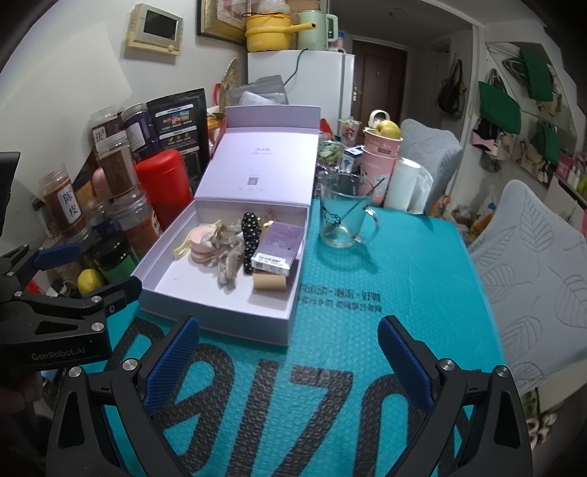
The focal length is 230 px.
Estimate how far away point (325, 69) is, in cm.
77.6
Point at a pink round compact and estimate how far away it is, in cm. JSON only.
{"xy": [196, 236], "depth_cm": 34.2}
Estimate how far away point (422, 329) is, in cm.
25.8
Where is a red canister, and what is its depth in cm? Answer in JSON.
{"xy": [161, 174], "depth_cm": 33.7}
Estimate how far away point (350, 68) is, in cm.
75.4
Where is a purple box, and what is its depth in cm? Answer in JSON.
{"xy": [280, 244], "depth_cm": 30.1}
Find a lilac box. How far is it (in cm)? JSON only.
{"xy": [261, 166], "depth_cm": 41.5}
